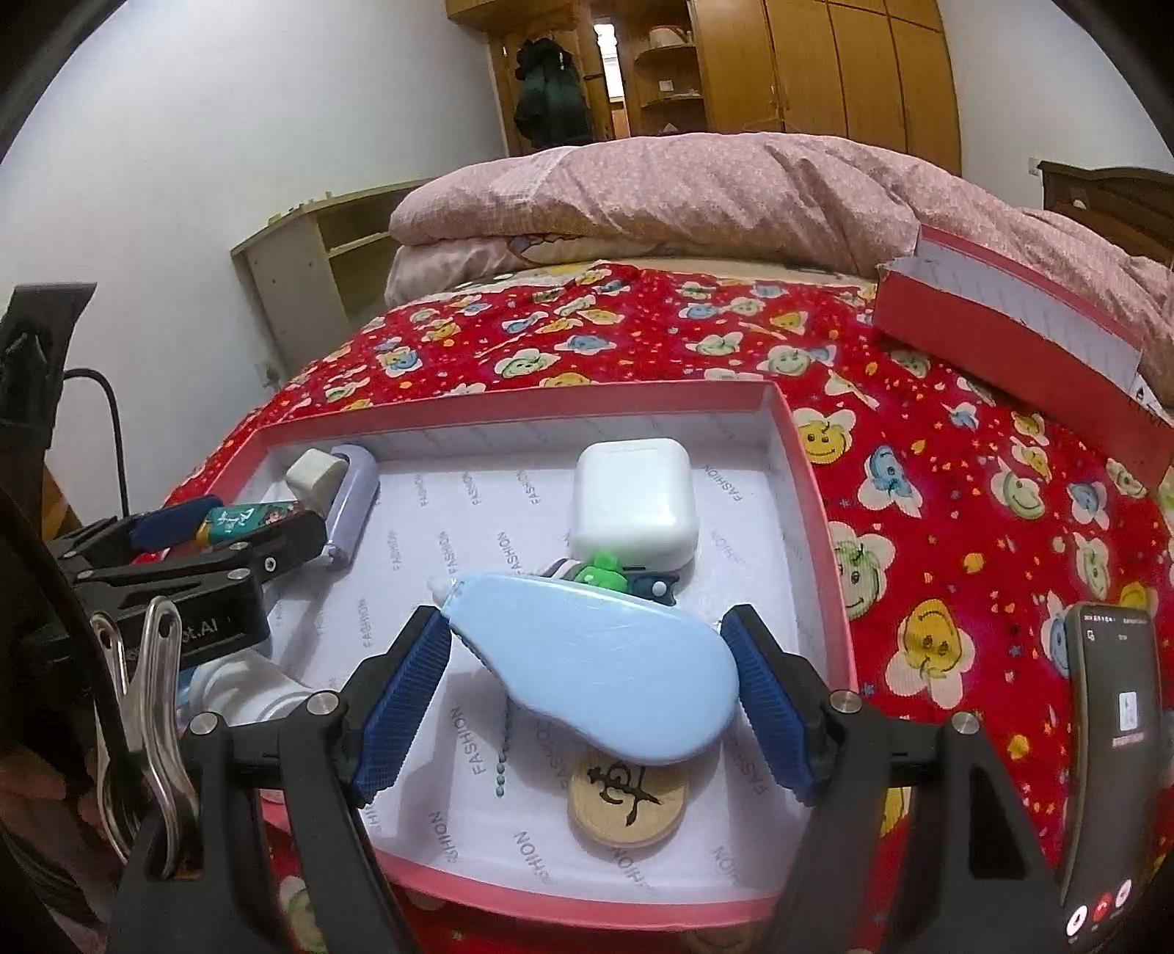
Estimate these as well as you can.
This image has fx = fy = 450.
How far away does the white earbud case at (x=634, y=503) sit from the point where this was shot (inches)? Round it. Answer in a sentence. From where the picture was taken, the white earbud case at (x=634, y=503) is about 6 in away.
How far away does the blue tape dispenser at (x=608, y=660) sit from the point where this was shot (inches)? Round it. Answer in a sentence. From where the picture was taken, the blue tape dispenser at (x=608, y=660) is about 4 in away.
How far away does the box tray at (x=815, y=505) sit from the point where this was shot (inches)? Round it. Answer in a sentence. From where the picture was taken, the box tray at (x=815, y=505) is about 5 in away.
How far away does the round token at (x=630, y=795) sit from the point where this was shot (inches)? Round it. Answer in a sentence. From where the picture was taken, the round token at (x=630, y=795) is about 4 in away.
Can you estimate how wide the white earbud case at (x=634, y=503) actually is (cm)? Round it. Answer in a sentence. Width-wise, the white earbud case at (x=634, y=503) comes in at 4 cm.
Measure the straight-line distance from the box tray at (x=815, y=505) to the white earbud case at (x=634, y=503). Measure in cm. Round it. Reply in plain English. Straight-line distance, the box tray at (x=815, y=505) to the white earbud case at (x=634, y=503): 6 cm.
